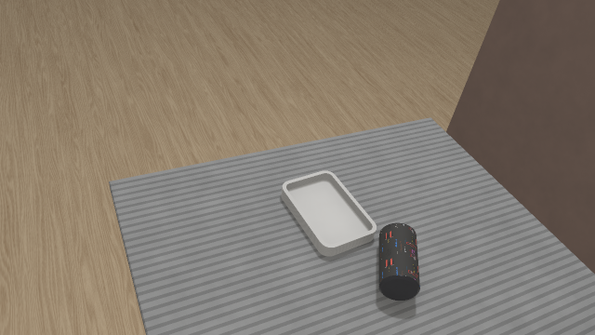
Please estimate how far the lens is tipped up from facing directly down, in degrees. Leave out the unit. 49
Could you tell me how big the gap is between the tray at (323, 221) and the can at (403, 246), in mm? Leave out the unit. 10
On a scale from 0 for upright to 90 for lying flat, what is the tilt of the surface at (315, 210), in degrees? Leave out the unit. 90
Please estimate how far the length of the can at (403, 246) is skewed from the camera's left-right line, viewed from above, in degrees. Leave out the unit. 82
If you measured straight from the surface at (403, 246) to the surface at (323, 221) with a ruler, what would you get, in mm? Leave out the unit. 167
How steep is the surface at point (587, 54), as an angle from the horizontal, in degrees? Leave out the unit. 90
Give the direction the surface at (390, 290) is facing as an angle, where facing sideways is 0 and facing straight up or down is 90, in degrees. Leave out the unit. 0
